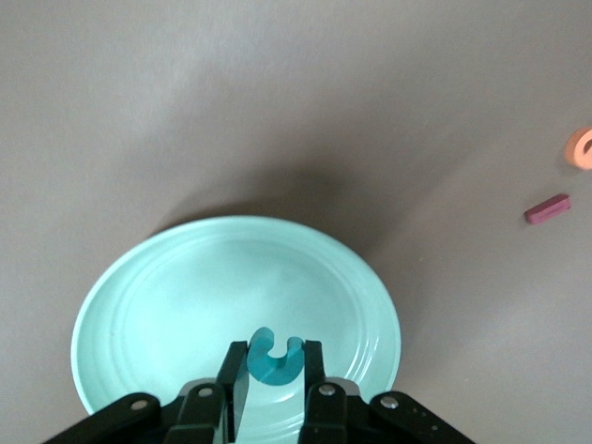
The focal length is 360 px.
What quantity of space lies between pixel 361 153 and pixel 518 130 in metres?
0.099

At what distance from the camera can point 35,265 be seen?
21.1cm

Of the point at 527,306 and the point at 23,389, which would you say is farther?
the point at 527,306

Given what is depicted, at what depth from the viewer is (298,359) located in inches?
5.97

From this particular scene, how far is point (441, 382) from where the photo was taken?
0.277 meters

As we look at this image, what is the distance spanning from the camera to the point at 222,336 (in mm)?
235

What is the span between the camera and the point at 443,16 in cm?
19.5

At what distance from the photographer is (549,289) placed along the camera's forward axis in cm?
26.2

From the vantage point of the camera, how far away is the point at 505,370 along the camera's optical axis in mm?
281

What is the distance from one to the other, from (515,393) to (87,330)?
31.8 centimetres

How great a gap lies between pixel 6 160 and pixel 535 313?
1.162 feet

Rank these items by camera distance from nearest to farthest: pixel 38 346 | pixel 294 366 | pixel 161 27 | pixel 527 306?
1. pixel 294 366
2. pixel 161 27
3. pixel 38 346
4. pixel 527 306

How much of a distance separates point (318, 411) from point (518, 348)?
242 mm

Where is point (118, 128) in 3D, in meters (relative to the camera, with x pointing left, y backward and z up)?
(0.094, -0.193, 0.050)

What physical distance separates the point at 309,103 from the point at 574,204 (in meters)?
0.192

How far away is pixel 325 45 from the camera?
0.631 ft

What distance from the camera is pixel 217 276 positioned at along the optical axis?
221mm

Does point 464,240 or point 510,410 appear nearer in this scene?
point 464,240

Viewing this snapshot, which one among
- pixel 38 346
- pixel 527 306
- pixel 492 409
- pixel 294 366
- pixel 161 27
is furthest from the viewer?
pixel 492 409

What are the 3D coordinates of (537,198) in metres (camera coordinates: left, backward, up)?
(-0.159, -0.237, 0.015)

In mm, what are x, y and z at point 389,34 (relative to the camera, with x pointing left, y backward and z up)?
(-50, -194, 101)

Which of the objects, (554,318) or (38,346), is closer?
(38,346)

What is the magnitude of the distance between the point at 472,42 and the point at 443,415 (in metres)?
0.271
